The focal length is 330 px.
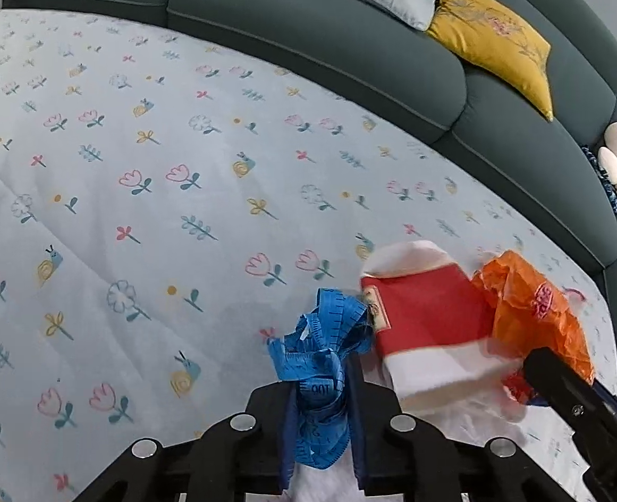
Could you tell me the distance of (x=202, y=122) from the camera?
0.707 feet

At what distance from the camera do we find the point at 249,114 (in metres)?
0.235

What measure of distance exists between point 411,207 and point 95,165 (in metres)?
0.230

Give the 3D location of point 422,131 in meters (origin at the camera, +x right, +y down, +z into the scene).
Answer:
(0.238, -0.259, 0.637)

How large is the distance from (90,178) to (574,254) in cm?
105.5

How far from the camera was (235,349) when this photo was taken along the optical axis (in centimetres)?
15.4

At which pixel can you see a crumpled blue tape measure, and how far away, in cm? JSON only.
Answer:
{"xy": [317, 339], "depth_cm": 12.7}

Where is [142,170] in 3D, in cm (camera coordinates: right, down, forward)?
(-10.3, -5.1, 18.1)

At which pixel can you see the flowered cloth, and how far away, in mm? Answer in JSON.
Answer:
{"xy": [120, 206], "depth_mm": 166}

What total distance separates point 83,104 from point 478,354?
29.8cm

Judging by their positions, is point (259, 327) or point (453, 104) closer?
point (259, 327)

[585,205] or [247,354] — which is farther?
[585,205]

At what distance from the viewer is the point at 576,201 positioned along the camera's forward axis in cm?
62.3

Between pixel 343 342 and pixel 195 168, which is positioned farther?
pixel 195 168

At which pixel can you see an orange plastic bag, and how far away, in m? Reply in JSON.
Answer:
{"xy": [534, 312], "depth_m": 0.109}

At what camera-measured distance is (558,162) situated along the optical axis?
2.017ft

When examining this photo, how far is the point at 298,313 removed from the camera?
0.574 ft

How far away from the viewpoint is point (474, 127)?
0.597m

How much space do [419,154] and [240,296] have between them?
219mm

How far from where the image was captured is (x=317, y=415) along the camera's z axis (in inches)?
4.06
